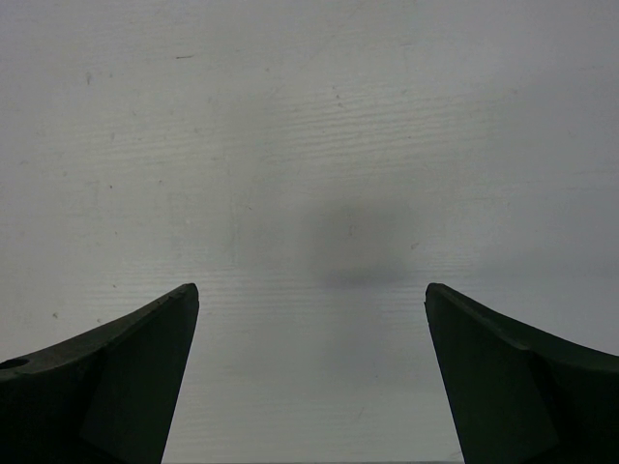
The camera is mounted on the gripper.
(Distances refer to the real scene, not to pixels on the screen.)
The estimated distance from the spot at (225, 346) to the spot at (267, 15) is 20.0 centimetres.
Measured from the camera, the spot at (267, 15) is 21.4 centimetres away.
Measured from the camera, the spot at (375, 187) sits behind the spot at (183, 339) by 9.1 centimetres.
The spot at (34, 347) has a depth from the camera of 25.7 centimetres.
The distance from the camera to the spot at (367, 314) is 23.3 centimetres.
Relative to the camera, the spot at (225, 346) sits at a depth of 24.4 centimetres.
